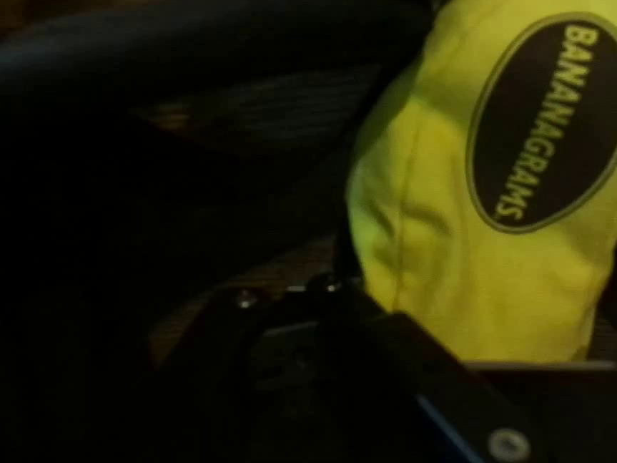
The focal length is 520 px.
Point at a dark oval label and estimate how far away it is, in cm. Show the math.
Location: (556, 104)
Opposite edges: (509, 231), (593, 15)
Span in pixels = √((593 − 509)² + (231 − 15)²) = 232 px
True span ≈ 5.0 cm
Depth = focal length × true span ÷ span in pixels = 520 × 5.0 ÷ 232 = 11.2 cm
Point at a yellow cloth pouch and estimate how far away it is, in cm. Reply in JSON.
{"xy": [521, 131], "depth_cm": 11.6}
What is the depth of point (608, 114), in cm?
11.4
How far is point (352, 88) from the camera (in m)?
0.162
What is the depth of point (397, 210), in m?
0.124
